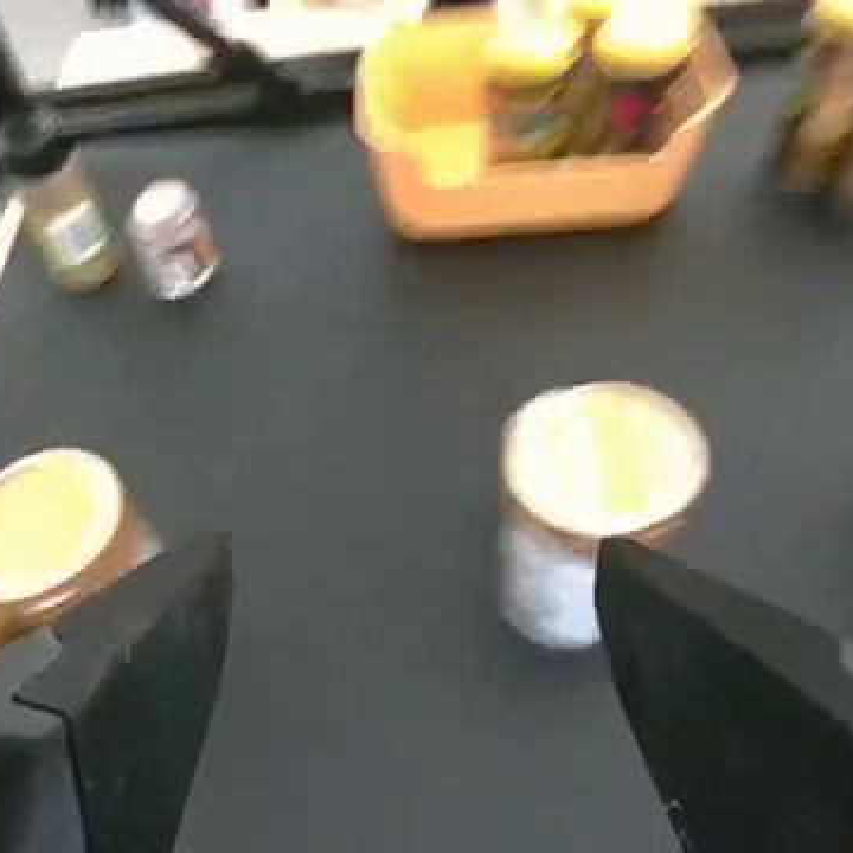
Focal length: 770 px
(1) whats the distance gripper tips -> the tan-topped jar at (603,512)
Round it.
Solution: 6 inches
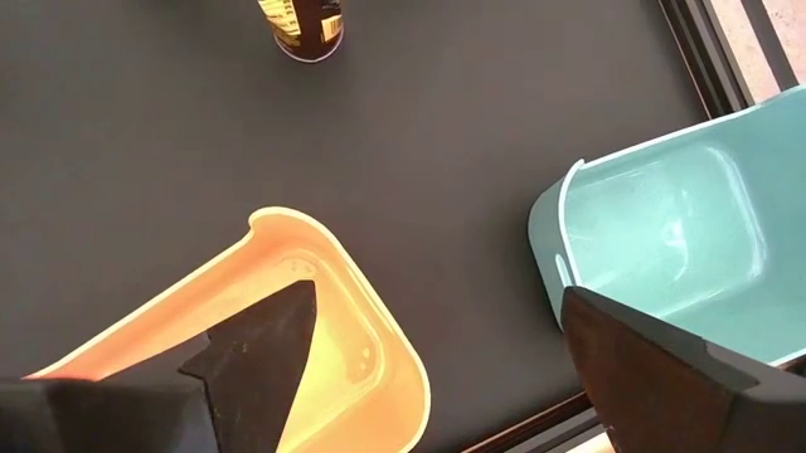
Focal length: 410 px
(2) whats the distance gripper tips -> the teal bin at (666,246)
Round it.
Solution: 11 inches
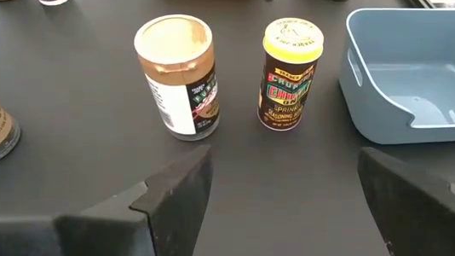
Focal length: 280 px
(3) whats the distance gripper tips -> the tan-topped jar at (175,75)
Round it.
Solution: 5 inches
